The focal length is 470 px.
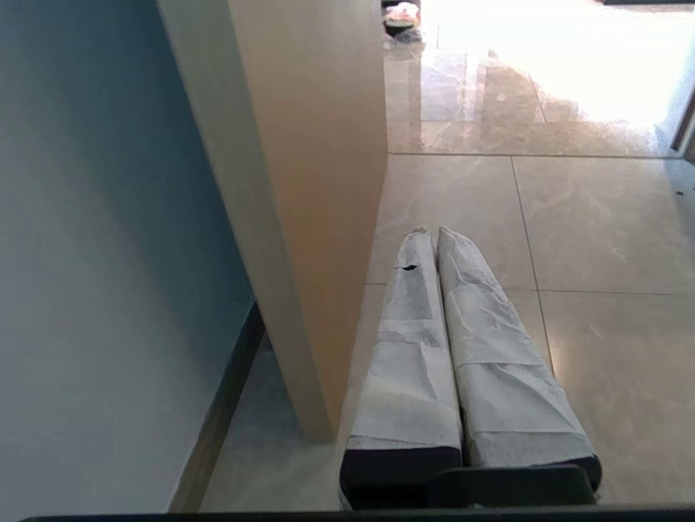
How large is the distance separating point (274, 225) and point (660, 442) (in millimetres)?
731

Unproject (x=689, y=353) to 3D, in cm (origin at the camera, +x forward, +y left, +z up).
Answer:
(86.1, -67.0, -18.1)

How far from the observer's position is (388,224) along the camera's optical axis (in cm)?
126.0

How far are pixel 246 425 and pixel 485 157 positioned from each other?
1077 mm

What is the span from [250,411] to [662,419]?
2.401 feet

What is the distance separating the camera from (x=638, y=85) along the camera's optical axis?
1.804 meters

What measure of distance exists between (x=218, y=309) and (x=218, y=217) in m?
0.159

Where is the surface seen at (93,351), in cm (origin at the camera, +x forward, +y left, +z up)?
(53.8, 27.3, -9.8)

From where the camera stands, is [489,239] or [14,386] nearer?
[14,386]

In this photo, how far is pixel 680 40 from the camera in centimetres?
216.8

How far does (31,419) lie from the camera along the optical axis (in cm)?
46.0

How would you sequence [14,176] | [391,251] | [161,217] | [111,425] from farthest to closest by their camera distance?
[391,251]
[161,217]
[111,425]
[14,176]

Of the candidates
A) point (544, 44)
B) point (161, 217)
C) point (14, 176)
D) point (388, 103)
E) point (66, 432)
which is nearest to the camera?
point (14, 176)

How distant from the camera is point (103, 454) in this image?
55.8cm

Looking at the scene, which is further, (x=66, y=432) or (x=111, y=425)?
(x=111, y=425)

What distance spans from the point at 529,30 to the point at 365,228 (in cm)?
197.4

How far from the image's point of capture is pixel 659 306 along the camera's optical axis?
0.956m

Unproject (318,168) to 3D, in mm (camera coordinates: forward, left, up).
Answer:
(637, 37, 122)

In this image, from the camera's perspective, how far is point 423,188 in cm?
137.3

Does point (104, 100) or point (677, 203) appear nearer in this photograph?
point (104, 100)

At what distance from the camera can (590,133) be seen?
1549 mm

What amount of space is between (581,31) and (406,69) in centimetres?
102.7

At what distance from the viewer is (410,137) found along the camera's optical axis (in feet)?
5.320
